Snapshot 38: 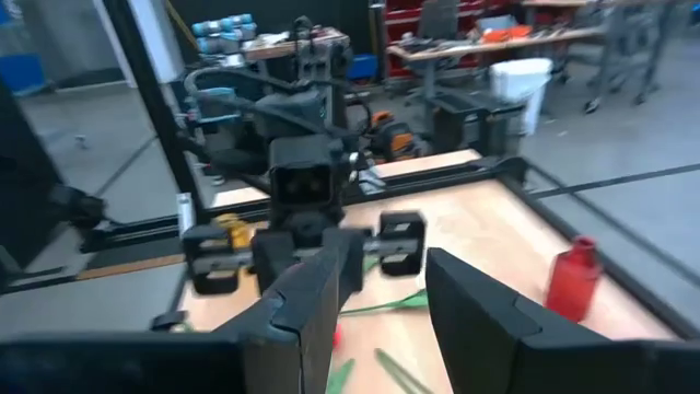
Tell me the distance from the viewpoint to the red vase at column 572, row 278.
Approx. 0.5 meters.
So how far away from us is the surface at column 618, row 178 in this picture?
Approx. 2.4 meters.
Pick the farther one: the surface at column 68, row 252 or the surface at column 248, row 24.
The surface at column 248, row 24.
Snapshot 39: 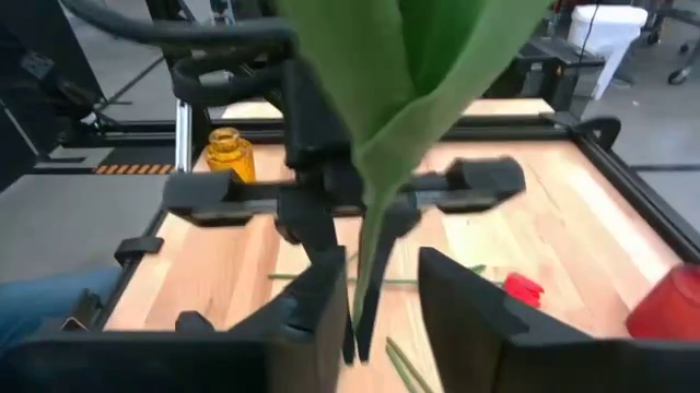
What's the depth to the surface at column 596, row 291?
Approx. 0.4 meters.
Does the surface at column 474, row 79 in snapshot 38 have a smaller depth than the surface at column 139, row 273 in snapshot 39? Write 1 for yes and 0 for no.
0
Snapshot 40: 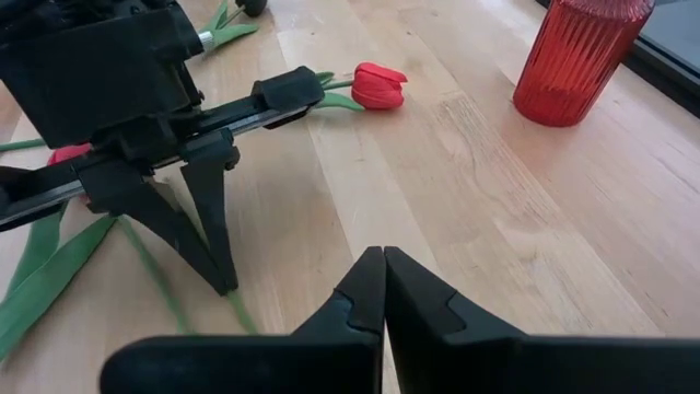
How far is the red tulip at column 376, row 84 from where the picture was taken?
Approx. 0.3 meters.
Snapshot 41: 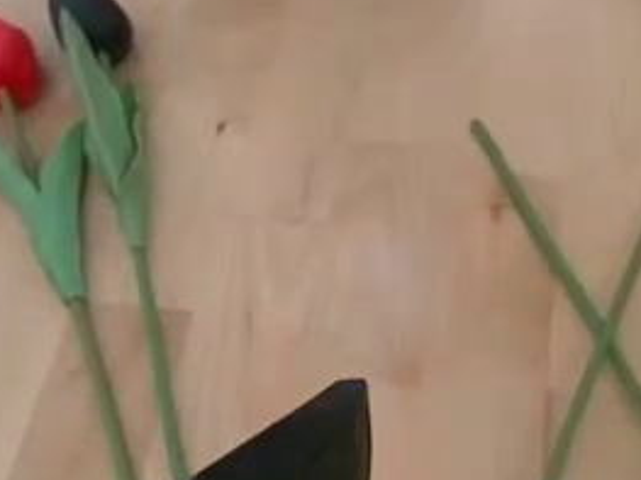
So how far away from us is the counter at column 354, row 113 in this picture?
Approx. 0.4 meters.
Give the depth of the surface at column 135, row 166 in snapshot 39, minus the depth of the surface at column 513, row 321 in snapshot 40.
1.9 meters.
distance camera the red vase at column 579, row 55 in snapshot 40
Approx. 0.2 meters.
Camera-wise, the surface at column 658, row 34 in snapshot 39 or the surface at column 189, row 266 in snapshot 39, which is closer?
The surface at column 189, row 266 in snapshot 39.
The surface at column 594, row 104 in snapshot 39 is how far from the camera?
Approx. 2.7 meters.
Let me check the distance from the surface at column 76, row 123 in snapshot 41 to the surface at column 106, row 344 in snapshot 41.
Approx. 0.1 meters.
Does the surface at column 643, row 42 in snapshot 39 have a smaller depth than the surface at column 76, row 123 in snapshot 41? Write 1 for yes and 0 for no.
0
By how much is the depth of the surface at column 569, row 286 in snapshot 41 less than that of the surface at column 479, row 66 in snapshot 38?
3.5 meters.
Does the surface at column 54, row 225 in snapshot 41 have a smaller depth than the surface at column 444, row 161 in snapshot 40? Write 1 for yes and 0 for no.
0
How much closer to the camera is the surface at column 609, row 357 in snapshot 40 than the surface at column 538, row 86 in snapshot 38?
2.8 meters.
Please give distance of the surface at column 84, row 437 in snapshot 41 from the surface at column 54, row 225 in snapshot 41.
Approx. 0.1 meters.
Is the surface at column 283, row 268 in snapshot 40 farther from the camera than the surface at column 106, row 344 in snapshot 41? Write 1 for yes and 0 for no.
0
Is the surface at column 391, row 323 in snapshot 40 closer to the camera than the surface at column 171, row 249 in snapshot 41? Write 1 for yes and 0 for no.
1
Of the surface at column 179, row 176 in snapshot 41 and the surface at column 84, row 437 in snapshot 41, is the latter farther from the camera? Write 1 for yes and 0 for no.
0
